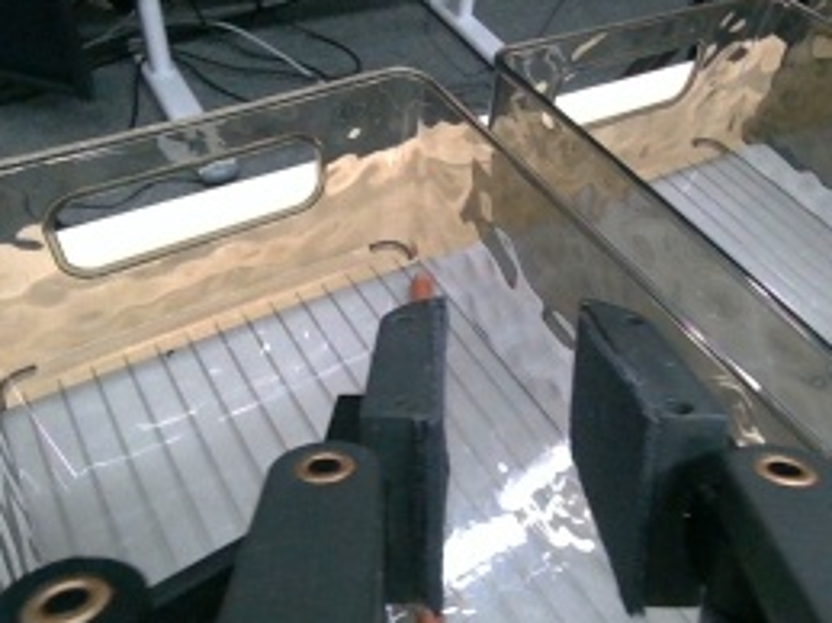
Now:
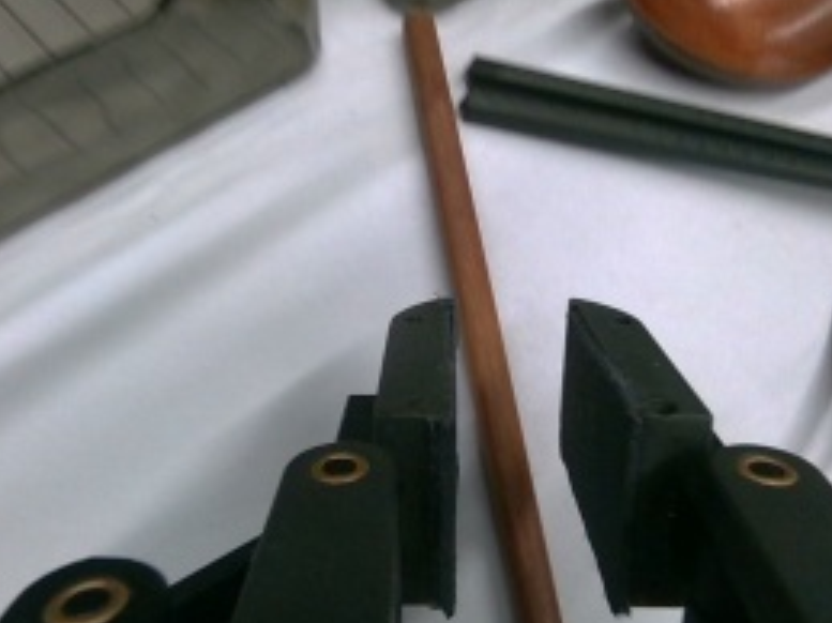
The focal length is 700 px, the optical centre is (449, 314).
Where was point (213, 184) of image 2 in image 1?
out of view
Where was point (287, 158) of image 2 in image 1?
out of view
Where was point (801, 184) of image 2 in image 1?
out of view
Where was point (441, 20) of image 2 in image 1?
out of view
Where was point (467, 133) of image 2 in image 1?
out of view
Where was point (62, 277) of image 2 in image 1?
out of view
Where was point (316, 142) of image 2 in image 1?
out of view
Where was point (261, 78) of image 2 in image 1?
out of view
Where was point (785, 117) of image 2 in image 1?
out of view
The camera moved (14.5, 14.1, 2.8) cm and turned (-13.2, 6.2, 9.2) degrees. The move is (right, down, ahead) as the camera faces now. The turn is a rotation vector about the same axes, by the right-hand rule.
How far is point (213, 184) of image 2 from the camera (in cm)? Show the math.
Same point in image 1: out of view, so can't triangulate
Depth by eye ≈ 14.6 cm
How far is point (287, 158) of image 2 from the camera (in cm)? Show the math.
Same point in image 1: out of view, so can't triangulate
Depth by eye ≈ 15.1 cm
